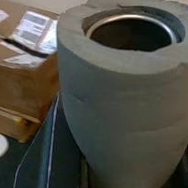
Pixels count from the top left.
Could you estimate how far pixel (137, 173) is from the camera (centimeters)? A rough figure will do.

I'd estimate 7 cm.

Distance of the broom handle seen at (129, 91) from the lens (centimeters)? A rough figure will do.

That's 6 cm.

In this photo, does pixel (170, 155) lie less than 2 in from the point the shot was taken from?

No

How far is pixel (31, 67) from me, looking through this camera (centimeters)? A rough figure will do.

Estimated at 110 cm.

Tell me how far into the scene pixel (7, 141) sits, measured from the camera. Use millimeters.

The camera is 1281 mm from pixel (7, 141).

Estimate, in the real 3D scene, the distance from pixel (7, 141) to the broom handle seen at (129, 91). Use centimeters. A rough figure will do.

Roughly 127 cm.

